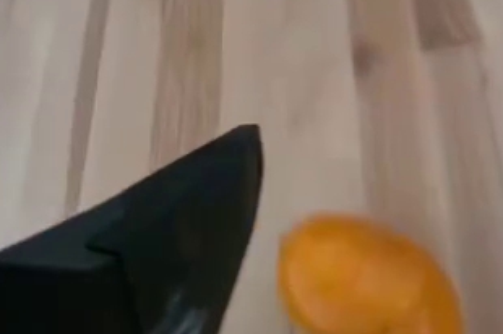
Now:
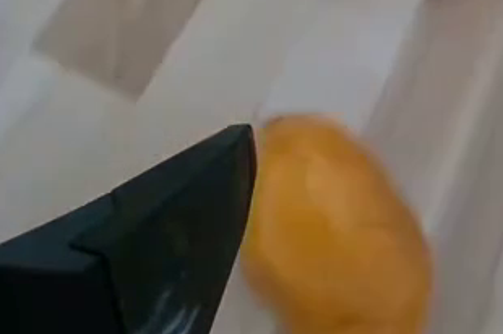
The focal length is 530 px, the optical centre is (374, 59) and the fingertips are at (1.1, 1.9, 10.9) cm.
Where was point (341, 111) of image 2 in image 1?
[329, 202]
